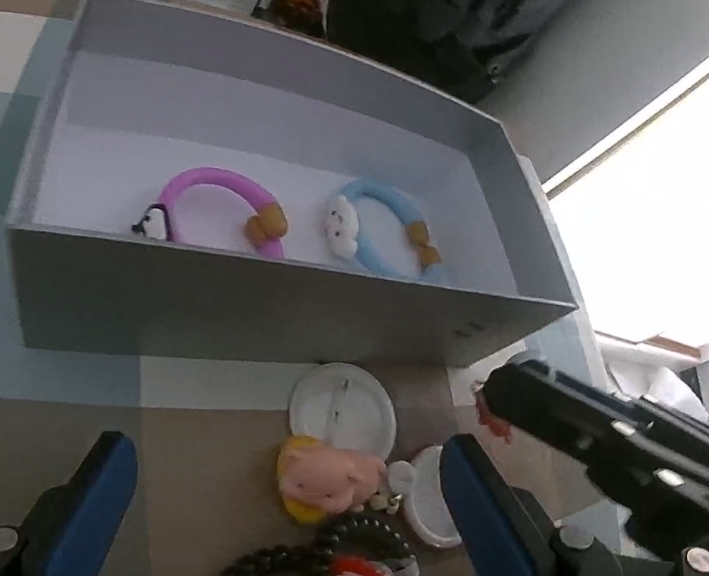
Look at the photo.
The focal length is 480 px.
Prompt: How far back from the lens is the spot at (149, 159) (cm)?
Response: 16.9 centimeters

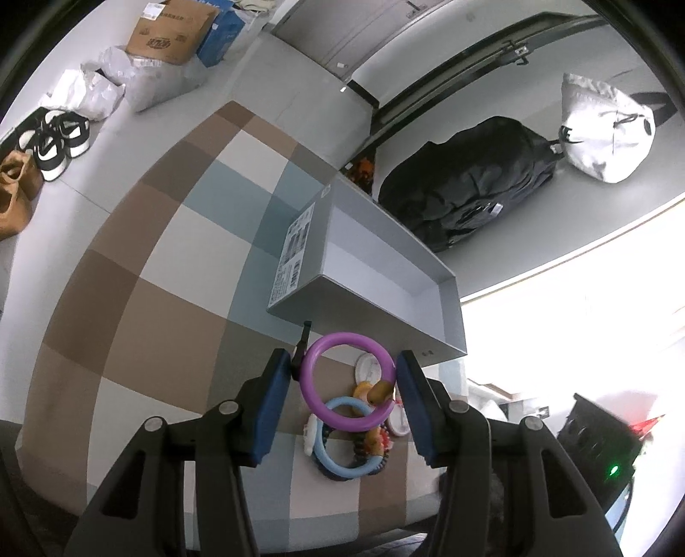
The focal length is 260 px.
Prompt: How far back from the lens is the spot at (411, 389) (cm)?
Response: 9.4 centimeters

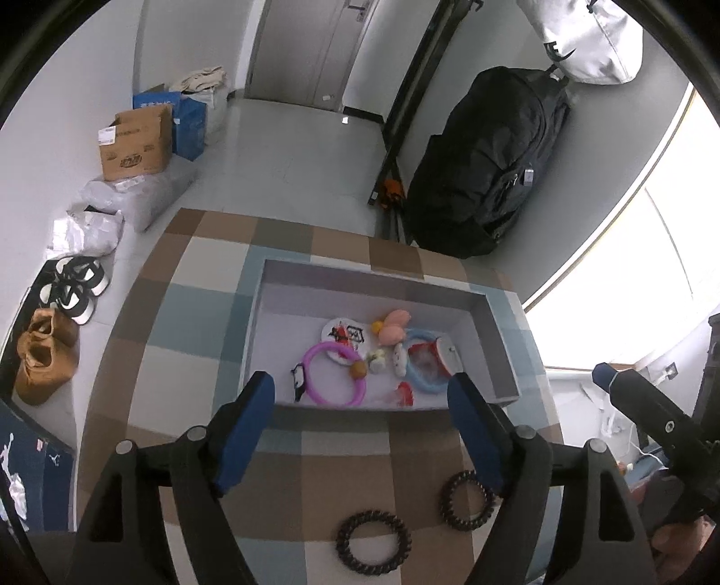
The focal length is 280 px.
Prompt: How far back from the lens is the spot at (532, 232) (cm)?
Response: 43.6 centimeters

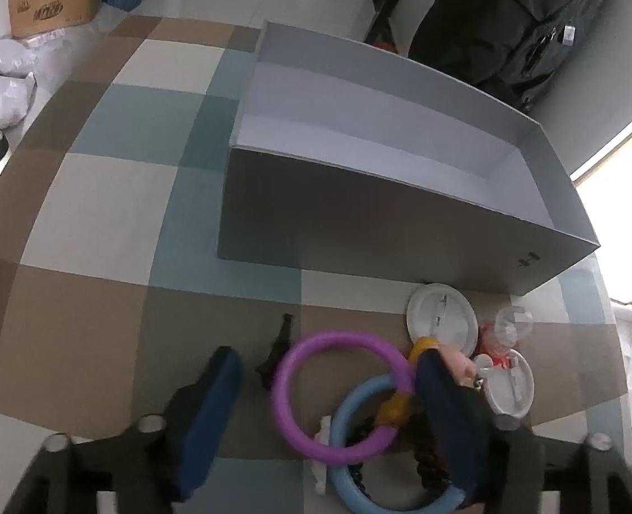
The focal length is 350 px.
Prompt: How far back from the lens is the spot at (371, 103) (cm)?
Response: 18.1 centimeters

